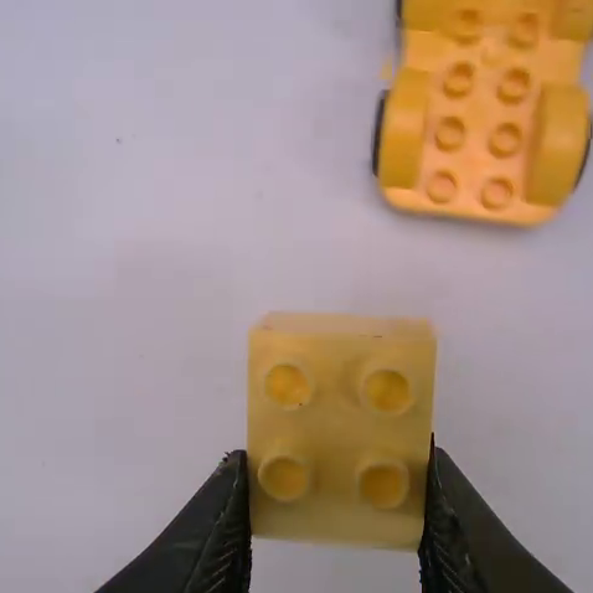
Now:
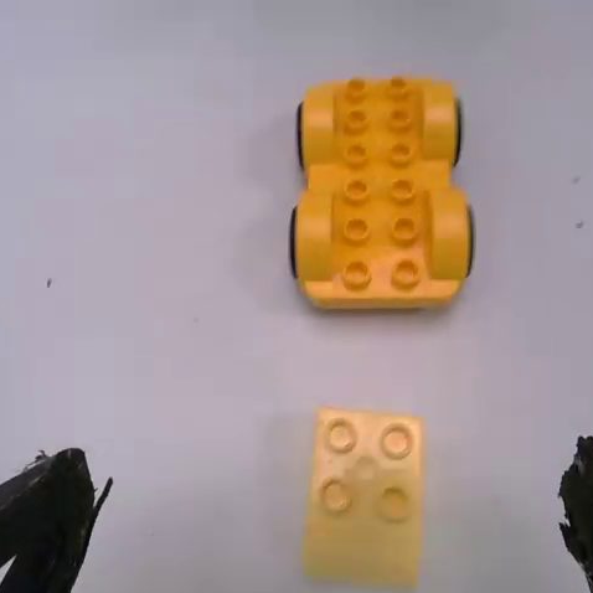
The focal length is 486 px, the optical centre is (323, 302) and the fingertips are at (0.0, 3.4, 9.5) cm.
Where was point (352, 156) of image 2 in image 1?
[463, 26]
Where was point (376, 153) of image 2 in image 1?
[493, 22]
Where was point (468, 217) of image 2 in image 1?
[587, 129]
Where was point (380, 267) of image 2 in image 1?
[470, 180]
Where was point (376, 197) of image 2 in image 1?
[482, 89]
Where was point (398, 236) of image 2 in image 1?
[499, 144]
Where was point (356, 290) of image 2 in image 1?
[439, 203]
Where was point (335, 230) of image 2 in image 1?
[427, 128]
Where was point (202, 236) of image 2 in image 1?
[278, 101]
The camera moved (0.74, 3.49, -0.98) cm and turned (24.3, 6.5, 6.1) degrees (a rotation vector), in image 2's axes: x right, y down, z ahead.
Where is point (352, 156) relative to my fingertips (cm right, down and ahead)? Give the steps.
Match in image 1: (463, 26)
Lens distortion: small
Corrected for the turn = (463, 26) rotated by (-24.3, -6.5, -6.1) degrees = (375, 252)
Disparity in y = 252 - 156 = 96 px
Pixels from centre = 252 - 302 = -50 px
Depth = (focal length * move down - pixels from centre * move ahead) / disparity = (486 * 3.49 - (-50) * (-0.98)) / 96 = (1696.14 - 49) / 96 = 1647.14 / 96 = 17.2 cm
Right of the camera = (x - centre x) * depth / focal length = (352 - 323) * 17.2 / 486 = 1.0 cm
Down from the camera = (y - centre y) * depth / focal length = (156 - 302) * 17.2 / 486 = -5.2 cm
Offset = (right, down, depth) - fingertips = (1.0, -5.2, 17.2) - (0.0, 3.4, 9.5) = (1.0, -8.6, 7.7) cm
Between the fingers? no
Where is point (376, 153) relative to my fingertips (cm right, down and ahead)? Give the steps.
Match in image 1: (493, 22)
Lens distortion: small
Corrected for the turn = (493, 22) rotated by (-24.3, -6.5, -6.1) degrees = (399, 247)
Disparity in y = 247 - 153 = 94 px
Pixels from centre = 247 - 302 = -55 px
Depth = (focal length * move down - pixels from centre * move ahead) / disparity = (486 * 3.49 - (-55) * (-0.98)) / 94 = (1696.14 - 53.9) / 94 = 1642.24 / 94 = 17.5 cm
Right of the camera = (x - centre x) * depth / focal length = (376 - 323) * 17.5 / 486 = 1.9 cm
Down from the camera = (y - centre y) * depth / focal length = (153 - 302) * 17.5 / 486 = -5.4 cm
Offset = (right, down, depth) - fingertips = (1.9, -5.4, 17.5) - (0.0, 3.4, 9.5) = (1.9, -8.8, 8.0) cm
Between the fingers? no
